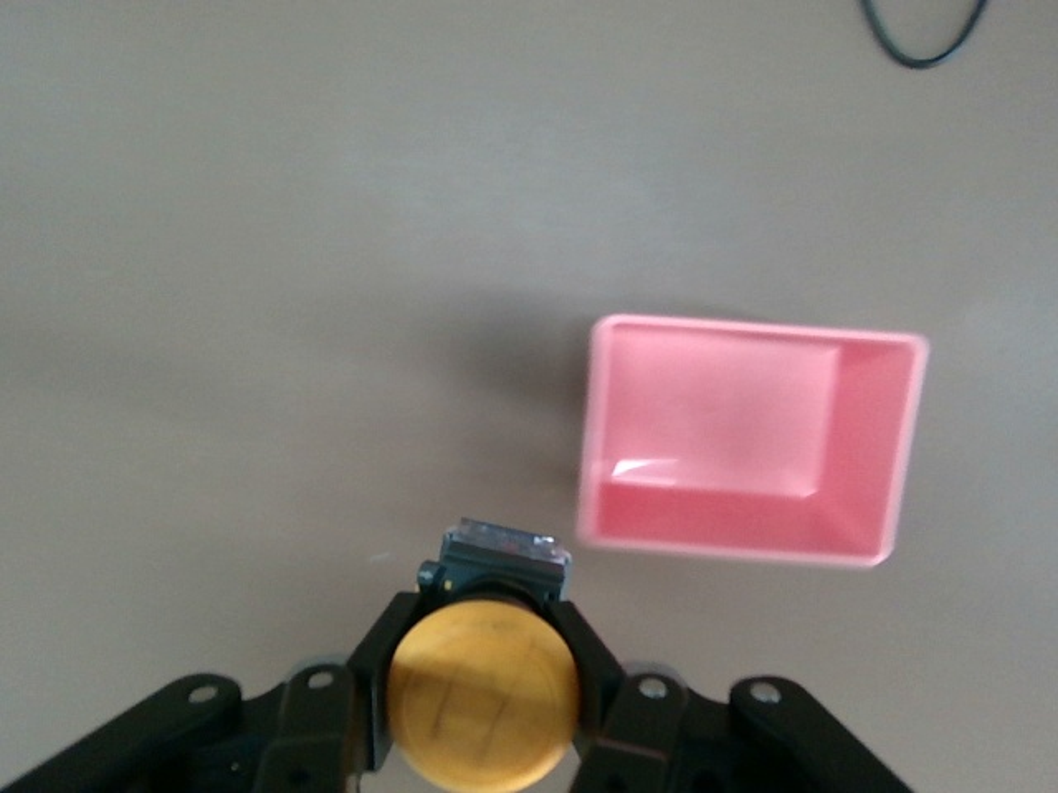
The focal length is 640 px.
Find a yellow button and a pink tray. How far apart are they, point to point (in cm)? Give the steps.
Yellow button: pixel (481, 696), depth ≈ 12.3 cm
Pink tray: pixel (746, 436), depth ≈ 35.7 cm
Offset across the image ≈ 13.4 cm
Depth offset = 35.7 − 12.3 = 23.4 cm
Distance = √(offset across the image² + depth offset²) = √(13.4² + 23.4²) = 27.0 cm
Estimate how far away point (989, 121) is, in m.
0.321
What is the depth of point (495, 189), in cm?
34.0
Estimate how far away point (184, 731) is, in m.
0.101
